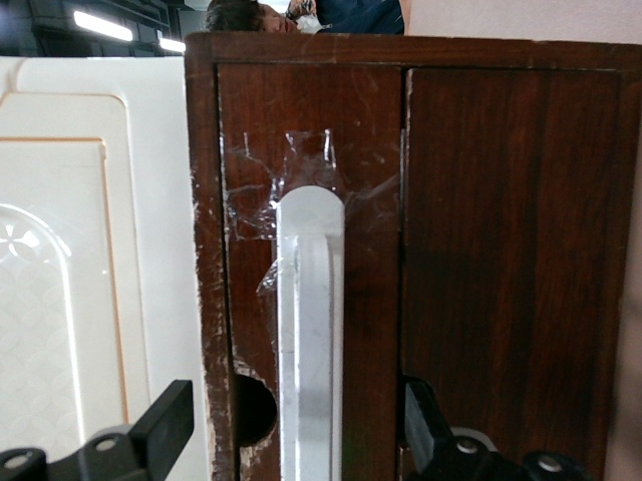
Determine the distance from pixel (454, 319) to the cream panel @ (81, 252). [m] Leave out the unit.
0.180
In this picture, how far from the camera is pixel (399, 215), in m? Leave out the unit.
0.178
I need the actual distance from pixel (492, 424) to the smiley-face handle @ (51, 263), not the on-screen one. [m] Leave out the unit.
Can't see any smiley-face handle.
